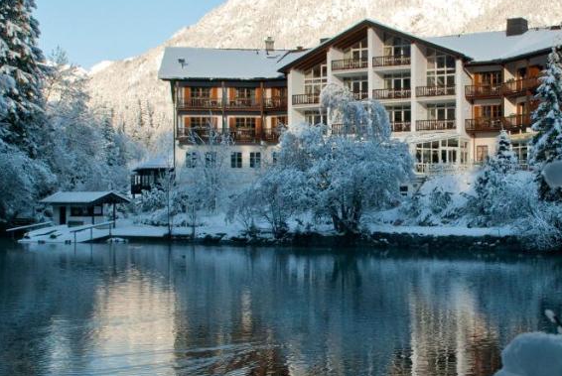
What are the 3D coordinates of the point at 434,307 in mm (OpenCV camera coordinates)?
(3640, 2833, 21769)

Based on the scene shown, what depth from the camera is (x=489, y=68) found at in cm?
5571

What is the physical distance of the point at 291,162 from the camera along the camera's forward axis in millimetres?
44548

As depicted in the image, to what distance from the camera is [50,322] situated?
2069cm

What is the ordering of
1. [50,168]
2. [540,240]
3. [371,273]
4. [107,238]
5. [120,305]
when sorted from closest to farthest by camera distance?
[120,305] → [371,273] → [540,240] → [107,238] → [50,168]

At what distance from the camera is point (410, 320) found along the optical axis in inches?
780

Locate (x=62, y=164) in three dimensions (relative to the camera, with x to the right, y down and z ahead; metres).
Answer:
(-13.01, -1.41, 57.91)

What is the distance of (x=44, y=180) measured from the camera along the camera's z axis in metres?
53.1

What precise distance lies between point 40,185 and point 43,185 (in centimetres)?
44

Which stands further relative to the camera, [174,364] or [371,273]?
[371,273]

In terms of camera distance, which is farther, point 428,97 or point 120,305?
point 428,97

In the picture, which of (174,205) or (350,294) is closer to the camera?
(350,294)

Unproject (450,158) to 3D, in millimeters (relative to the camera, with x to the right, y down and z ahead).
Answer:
(10357, -1831, 56126)

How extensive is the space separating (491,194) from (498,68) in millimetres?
17809

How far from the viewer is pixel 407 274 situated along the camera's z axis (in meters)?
29.4

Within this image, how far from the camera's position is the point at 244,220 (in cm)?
4595

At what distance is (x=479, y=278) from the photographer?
27819 millimetres

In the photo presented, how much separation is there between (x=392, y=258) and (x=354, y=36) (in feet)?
89.2

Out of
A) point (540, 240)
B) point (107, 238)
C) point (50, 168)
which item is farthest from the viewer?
point (50, 168)

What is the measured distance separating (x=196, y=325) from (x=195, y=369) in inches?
172

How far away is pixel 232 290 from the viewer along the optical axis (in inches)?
1036

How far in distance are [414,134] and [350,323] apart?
124 feet

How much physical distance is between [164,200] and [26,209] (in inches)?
294
